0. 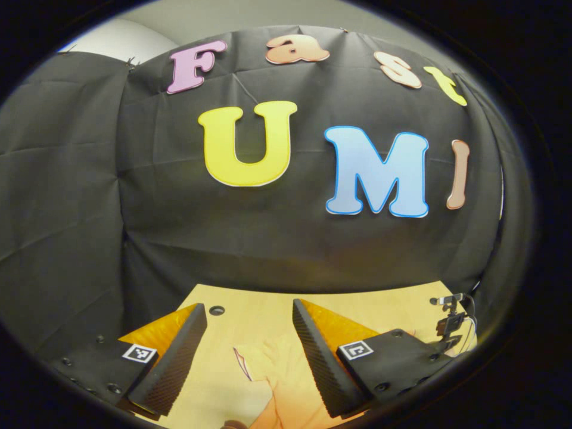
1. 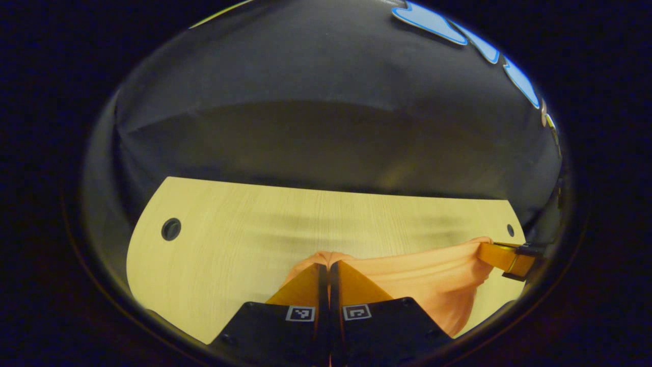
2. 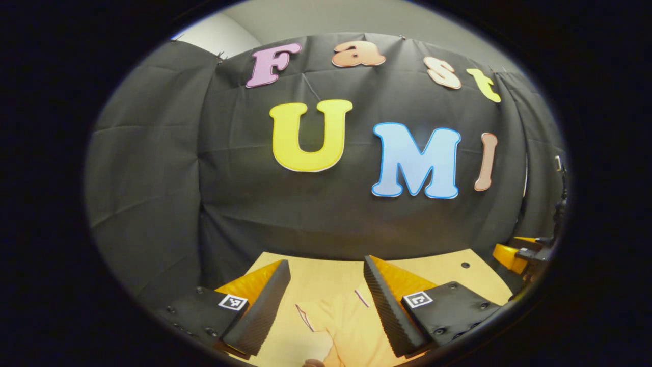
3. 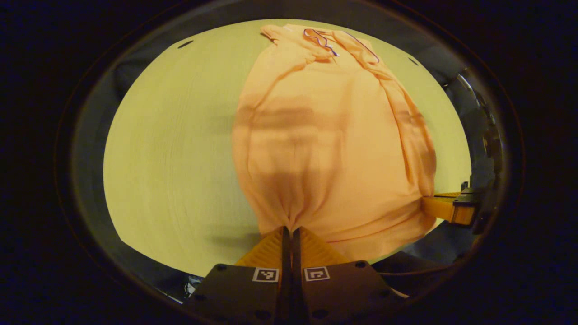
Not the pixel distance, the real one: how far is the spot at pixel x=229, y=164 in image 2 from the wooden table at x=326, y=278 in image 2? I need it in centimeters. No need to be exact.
72 centimetres
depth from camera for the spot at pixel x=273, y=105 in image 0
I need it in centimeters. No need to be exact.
56 centimetres
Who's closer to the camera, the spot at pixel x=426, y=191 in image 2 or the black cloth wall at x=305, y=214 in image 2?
the spot at pixel x=426, y=191 in image 2
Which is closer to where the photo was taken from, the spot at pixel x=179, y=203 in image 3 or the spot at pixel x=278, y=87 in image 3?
the spot at pixel x=179, y=203 in image 3
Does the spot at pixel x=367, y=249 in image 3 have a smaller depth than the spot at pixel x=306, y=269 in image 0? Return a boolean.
true
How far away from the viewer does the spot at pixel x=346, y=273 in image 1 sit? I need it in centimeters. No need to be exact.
11 centimetres
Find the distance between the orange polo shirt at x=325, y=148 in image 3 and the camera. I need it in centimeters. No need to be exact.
14 centimetres
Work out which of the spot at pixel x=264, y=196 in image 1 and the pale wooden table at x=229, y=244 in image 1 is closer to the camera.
the pale wooden table at x=229, y=244 in image 1
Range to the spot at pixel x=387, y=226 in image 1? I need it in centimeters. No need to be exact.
28 centimetres
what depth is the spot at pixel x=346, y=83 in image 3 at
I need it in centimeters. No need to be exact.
16 centimetres
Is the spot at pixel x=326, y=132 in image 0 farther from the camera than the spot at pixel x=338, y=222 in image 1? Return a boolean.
true
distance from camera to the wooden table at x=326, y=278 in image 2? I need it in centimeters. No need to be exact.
57 centimetres
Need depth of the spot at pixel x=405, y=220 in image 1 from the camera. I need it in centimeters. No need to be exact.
29 centimetres
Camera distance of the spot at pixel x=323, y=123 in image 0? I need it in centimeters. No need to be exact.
56 centimetres
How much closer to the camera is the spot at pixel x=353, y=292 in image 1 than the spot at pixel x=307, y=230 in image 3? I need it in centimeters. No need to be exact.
4 centimetres
